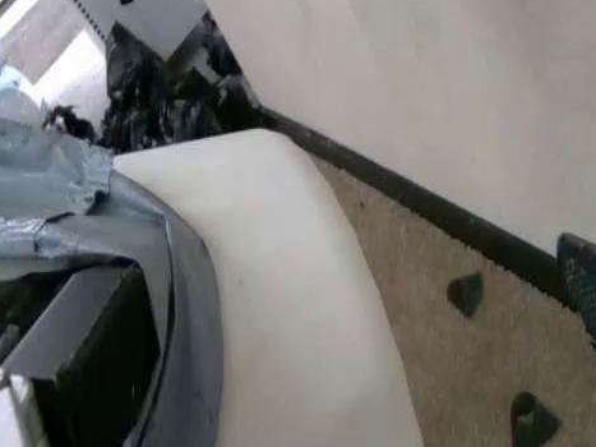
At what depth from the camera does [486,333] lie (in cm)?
47.5

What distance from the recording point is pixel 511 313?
46.7cm

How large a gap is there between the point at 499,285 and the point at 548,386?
10.3 cm

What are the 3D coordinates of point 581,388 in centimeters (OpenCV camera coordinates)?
(28.8, 12.6, 40.1)

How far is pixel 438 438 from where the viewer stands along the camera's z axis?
456 mm

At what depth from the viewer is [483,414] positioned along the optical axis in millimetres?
442

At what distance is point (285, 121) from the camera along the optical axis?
2.858ft

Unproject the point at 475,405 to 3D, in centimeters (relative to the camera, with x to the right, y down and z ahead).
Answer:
(19.9, 15.2, 45.0)

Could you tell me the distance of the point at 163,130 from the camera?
3.603 feet

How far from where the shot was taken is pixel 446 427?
457 millimetres

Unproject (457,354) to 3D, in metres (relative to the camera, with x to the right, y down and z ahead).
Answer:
(0.192, 0.118, 0.486)

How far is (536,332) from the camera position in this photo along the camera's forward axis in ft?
1.459

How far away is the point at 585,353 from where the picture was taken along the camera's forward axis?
1.347 feet
